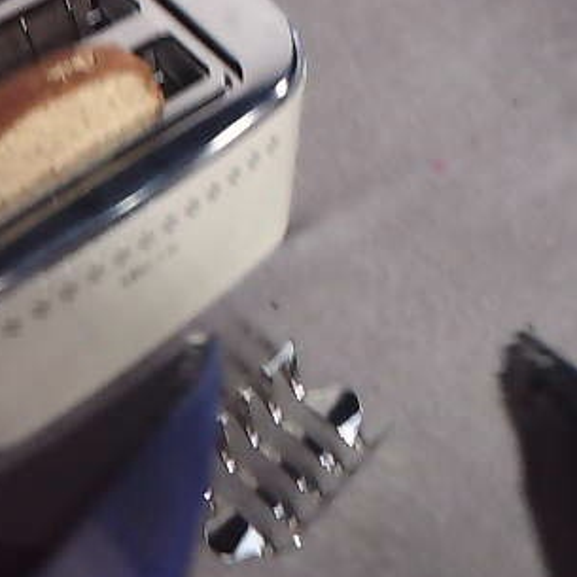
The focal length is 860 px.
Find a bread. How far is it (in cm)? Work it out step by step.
Pixel: (29, 133)
Edge pixels: (3, 82), (60, 182)
Size in the image = sqrt((60 - 3)**2 + (182 - 82)**2) = 115 px
True size ~ 4.9 cm
Depth = focal length * true size / size in the image = 860 * 4.9 / 115 = 36.6 cm
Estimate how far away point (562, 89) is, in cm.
67.0
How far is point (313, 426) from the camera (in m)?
0.508
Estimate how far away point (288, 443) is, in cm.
50.1
